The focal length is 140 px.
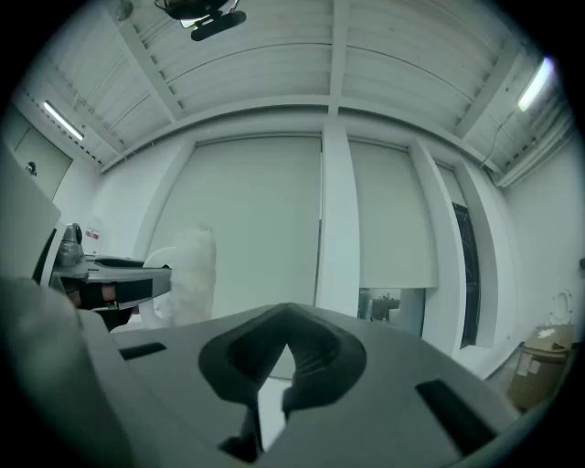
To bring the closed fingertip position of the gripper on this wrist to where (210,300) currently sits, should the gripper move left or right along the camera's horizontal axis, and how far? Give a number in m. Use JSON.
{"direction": "left", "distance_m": 0.086}

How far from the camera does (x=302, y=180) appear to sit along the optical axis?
107.1cm

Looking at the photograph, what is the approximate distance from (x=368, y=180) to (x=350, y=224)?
58.2 cm

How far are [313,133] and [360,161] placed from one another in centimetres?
56.2

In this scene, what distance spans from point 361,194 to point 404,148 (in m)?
0.976

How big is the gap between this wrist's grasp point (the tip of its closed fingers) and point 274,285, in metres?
0.779

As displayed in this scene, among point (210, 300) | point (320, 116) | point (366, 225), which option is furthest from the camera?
point (320, 116)

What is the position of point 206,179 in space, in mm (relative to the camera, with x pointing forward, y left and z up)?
(1149, 815, 542)

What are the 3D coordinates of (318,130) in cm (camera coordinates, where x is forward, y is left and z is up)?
(120.8, -28.3, 109.4)

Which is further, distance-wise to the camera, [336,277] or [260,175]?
[260,175]

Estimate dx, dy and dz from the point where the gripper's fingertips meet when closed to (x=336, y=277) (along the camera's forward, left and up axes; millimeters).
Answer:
(574, -244, -162)

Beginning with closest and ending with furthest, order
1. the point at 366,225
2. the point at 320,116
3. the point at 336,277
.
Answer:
1. the point at 336,277
2. the point at 366,225
3. the point at 320,116

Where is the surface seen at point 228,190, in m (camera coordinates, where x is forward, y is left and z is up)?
(1.083, 0.528, 0.386)

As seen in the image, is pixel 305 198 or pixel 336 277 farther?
pixel 305 198

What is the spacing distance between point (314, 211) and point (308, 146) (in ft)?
2.400

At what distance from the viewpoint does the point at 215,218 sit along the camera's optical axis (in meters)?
1.008

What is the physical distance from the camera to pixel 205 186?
1124mm

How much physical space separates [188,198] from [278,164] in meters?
0.888

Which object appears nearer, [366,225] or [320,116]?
[366,225]

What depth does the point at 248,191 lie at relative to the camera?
1.066m

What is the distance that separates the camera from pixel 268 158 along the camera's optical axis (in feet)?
3.852

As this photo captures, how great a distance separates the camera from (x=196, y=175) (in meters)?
1.186

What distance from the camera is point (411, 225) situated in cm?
89.2

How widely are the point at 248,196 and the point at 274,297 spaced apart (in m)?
0.780

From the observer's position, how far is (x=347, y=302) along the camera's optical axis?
63.8 cm

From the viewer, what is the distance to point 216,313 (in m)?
0.786

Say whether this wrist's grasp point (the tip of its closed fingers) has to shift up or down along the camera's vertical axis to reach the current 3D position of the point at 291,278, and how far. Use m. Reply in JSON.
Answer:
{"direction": "down", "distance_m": 0.213}
